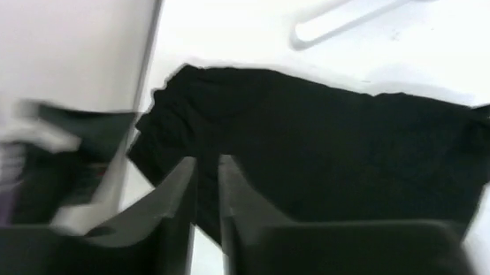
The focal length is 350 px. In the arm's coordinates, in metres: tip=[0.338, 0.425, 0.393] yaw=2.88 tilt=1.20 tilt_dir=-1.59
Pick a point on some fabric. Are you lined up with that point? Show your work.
Fabric: pixel (333, 155)
Spot straight below the gripper: (360, 191)
Error right in the image ≈ -0.030 m
Error up in the image ≈ 0.049 m
Image right, in the arm's axes = (cos(yaw), sin(yaw)) = (cos(2.88), sin(2.88)) = (-0.966, 0.259)
Image up, in the arm's axes = (-sin(yaw), cos(yaw)) = (-0.259, -0.966)
Move = error right × image right + error up × image up = -0.030 × (-0.966, 0.259) + 0.049 × (-0.259, -0.966) = (0.016, -0.055) m
Target = tip + move = (0.338, 0.425) + (0.016, -0.055) = (0.354, 0.370) m
Length of the move = √(0.016² + (-0.055)²) = 0.057 m
Lined up (within 0.02 m)? 0.057 ≥ 0.02, so no
